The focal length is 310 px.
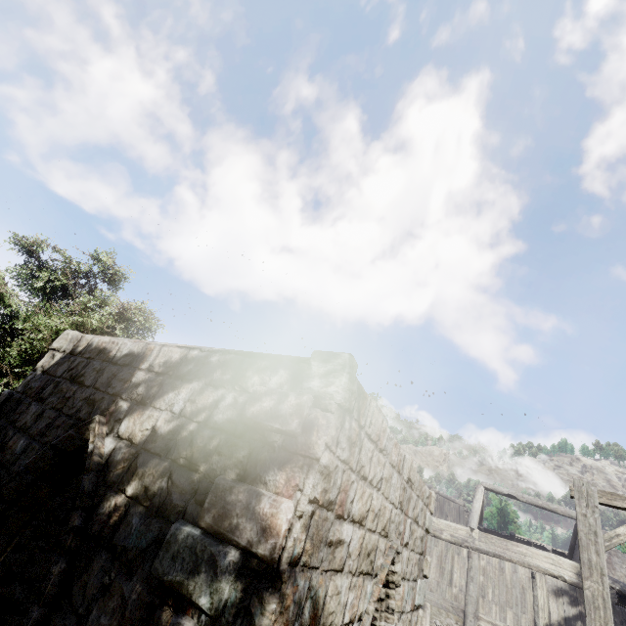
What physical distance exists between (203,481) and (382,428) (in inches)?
85.6

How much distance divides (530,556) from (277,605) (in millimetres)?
16952

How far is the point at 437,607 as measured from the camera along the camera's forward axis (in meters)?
13.4

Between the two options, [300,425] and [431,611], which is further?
[431,611]

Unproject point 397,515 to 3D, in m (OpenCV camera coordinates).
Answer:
(1.24, 2.97, 4.57)

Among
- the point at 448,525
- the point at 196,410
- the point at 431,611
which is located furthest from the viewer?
the point at 448,525

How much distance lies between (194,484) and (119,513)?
841 mm

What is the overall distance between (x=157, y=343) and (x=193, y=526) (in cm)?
265

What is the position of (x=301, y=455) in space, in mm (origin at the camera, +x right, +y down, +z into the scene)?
(-93, 1178, 2592)

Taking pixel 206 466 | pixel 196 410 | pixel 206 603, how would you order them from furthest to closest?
pixel 196 410
pixel 206 466
pixel 206 603

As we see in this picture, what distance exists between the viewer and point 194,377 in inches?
147

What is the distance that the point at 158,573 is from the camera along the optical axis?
7.82ft

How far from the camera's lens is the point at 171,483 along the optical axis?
2.94 meters

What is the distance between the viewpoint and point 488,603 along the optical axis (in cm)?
1291

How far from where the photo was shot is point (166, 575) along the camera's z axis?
7.72ft

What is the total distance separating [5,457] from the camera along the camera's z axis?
14.1 feet

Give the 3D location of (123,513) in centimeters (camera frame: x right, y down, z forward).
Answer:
(-178, 188, 295)

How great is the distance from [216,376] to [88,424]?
5.94 feet

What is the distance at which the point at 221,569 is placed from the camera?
224 cm

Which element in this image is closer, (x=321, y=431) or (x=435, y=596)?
(x=321, y=431)

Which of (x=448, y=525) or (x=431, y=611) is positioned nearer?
(x=431, y=611)

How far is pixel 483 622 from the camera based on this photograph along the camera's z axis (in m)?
12.6

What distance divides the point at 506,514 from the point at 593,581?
3003 cm
